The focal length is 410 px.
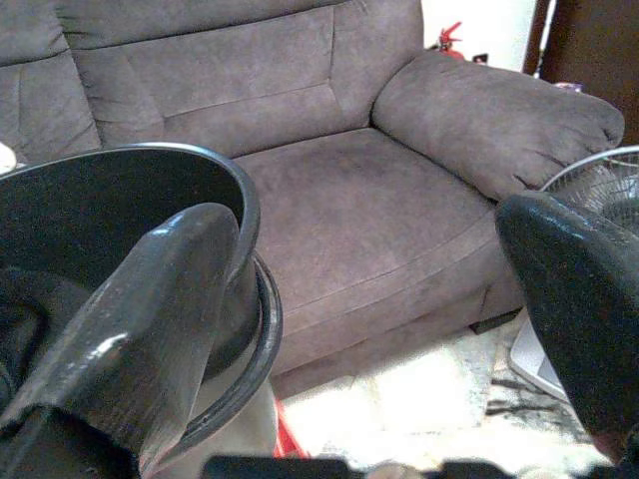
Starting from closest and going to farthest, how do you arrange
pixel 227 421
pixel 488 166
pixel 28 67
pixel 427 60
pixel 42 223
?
pixel 227 421 < pixel 42 223 < pixel 488 166 < pixel 28 67 < pixel 427 60

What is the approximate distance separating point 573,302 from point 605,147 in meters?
0.738

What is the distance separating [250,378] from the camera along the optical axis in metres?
0.237

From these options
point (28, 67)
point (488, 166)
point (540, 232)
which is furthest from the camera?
point (28, 67)

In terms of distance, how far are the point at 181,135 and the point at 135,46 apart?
0.699 feet

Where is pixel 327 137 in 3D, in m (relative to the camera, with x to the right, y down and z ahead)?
(0.020, -0.234, 1.005)

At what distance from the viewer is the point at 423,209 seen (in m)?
0.721

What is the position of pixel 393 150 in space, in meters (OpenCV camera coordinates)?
(0.165, -0.181, 0.901)

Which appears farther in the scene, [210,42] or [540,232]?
[210,42]

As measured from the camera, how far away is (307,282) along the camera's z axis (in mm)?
642

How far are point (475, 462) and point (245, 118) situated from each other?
3.119ft

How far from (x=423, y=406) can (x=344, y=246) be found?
1.426ft

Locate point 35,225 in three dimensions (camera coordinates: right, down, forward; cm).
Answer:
(-26.8, -0.6, 37.8)

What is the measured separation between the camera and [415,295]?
711 millimetres

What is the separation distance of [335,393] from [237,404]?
2.454ft

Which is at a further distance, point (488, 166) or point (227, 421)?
point (488, 166)

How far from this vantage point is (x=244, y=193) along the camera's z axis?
266 millimetres

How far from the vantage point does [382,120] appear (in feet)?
3.300

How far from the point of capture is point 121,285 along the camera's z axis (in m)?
0.063

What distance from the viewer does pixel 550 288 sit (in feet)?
0.262

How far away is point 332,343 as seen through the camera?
70.1 cm

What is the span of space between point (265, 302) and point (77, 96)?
0.837m

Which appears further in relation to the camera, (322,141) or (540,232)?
(322,141)
